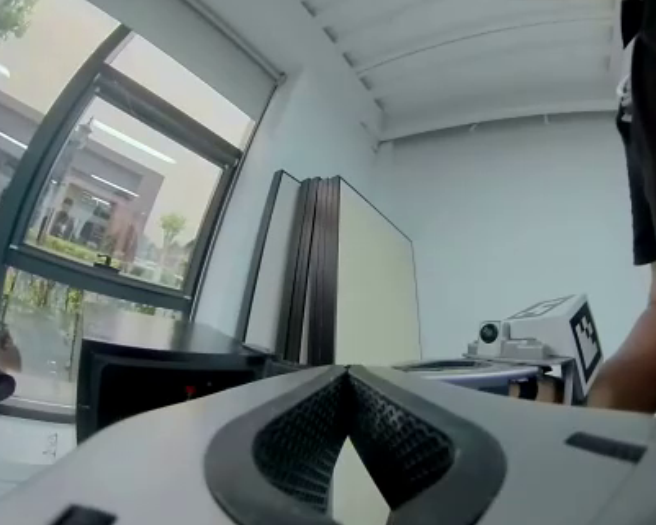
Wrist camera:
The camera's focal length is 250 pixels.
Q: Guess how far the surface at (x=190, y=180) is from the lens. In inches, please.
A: approximately 46.4 inches
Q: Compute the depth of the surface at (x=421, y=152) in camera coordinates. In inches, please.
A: approximately 72.9 inches
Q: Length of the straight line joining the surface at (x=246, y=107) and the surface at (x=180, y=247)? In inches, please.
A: approximately 34.9 inches
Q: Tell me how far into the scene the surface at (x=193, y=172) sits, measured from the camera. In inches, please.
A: approximately 46.7 inches
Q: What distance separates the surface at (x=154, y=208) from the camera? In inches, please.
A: approximately 41.3 inches
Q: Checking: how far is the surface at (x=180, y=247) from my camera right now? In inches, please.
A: approximately 46.0 inches
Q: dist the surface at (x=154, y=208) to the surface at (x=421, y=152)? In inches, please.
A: approximately 75.3 inches
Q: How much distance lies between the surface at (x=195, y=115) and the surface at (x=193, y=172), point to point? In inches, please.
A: approximately 12.4 inches
